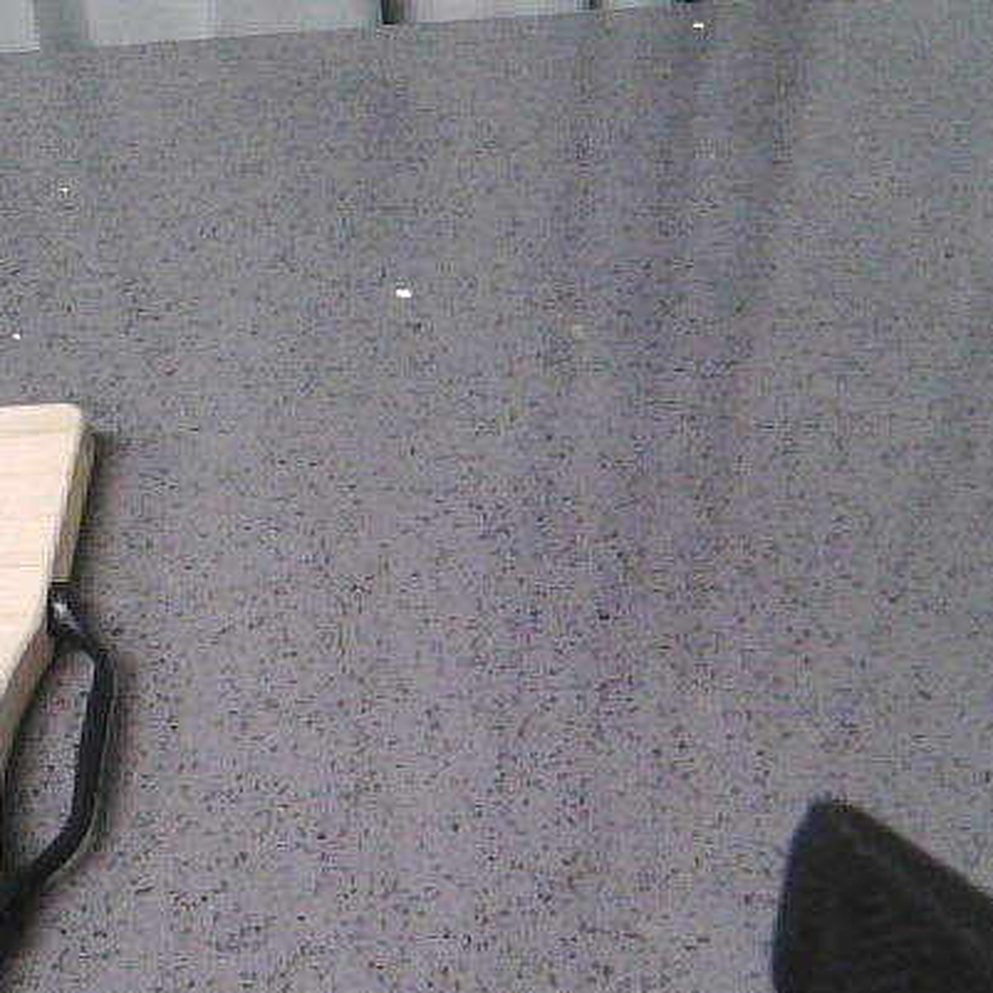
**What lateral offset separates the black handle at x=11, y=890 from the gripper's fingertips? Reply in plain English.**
From here, 90 millimeters to the left.

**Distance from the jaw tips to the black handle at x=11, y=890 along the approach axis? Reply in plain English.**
155 millimeters.

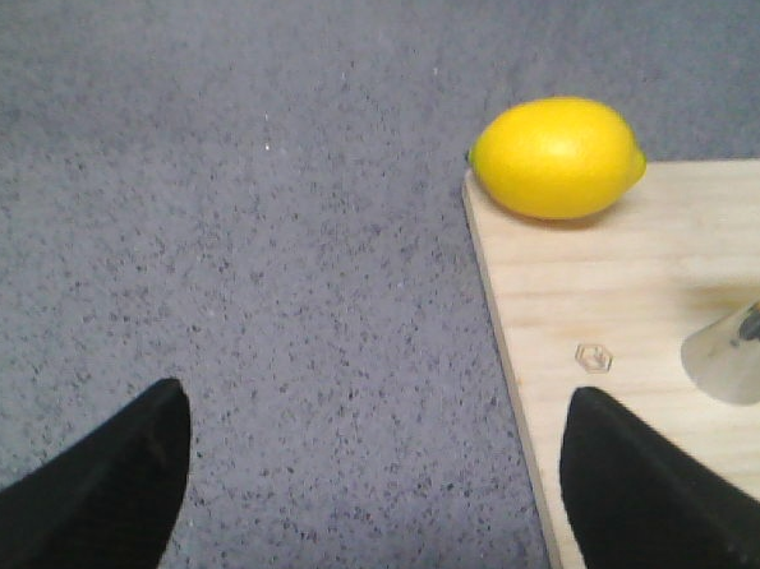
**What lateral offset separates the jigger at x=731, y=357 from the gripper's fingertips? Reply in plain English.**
From here, 159 millimeters to the right.

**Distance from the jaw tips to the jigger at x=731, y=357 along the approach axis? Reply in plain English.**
150 millimeters.

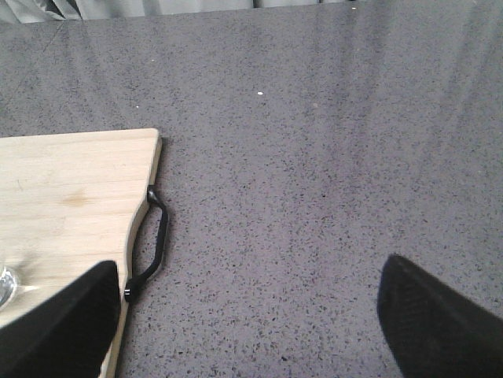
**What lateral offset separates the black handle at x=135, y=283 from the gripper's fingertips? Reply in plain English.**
From here, 90 millimeters to the left.

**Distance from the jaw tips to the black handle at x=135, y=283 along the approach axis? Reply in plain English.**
155 millimeters.

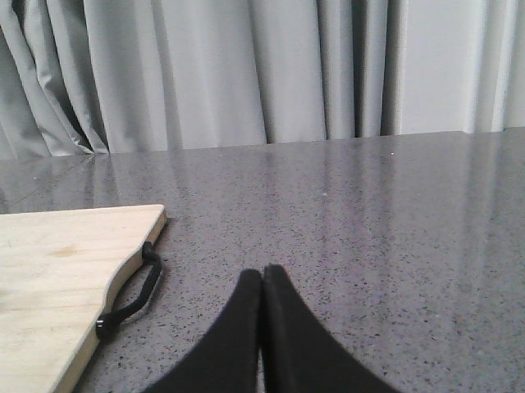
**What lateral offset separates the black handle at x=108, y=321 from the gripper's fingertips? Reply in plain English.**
From here, 99 millimeters to the left.

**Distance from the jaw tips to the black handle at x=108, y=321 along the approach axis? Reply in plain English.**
115 millimeters.

